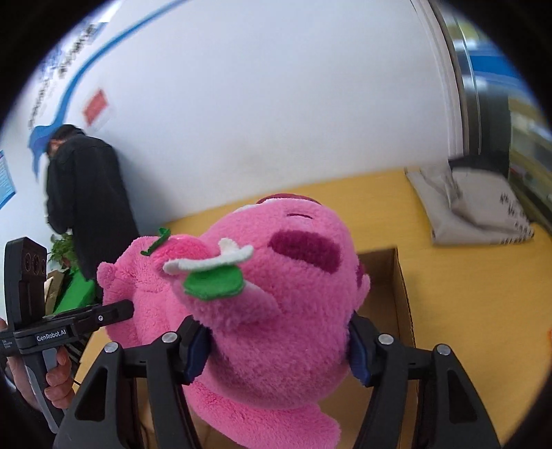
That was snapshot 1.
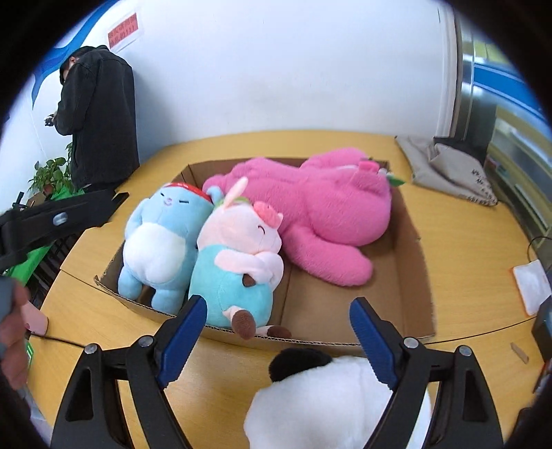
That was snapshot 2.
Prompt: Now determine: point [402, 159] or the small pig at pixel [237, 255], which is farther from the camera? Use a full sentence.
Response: Between the small pig at pixel [237, 255] and point [402, 159], the one that lies farther from the camera is point [402, 159].

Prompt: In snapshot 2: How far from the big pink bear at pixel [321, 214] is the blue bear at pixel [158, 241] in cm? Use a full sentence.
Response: The blue bear at pixel [158, 241] and the big pink bear at pixel [321, 214] are 22.5 cm apart.

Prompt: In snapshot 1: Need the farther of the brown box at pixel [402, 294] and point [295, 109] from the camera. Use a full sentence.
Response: Of the brown box at pixel [402, 294] and point [295, 109], the more distant from the viewpoint is point [295, 109].

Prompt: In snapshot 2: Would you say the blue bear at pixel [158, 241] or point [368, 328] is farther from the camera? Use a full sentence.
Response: Of the two, the blue bear at pixel [158, 241] and point [368, 328], the farther is the blue bear at pixel [158, 241].

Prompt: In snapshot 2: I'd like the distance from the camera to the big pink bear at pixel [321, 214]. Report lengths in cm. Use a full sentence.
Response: The distance from the camera to the big pink bear at pixel [321, 214] comes out to 28.5 cm.

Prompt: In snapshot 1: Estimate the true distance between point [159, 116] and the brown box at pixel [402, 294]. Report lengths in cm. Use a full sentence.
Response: The brown box at pixel [402, 294] lies at a distance from point [159, 116] of about 94.0 cm.

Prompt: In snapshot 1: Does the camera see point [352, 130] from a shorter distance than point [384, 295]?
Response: no

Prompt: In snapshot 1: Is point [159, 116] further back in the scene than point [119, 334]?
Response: yes

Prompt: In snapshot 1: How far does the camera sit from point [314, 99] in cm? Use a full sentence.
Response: The distance from the camera to point [314, 99] is 55.6 cm.

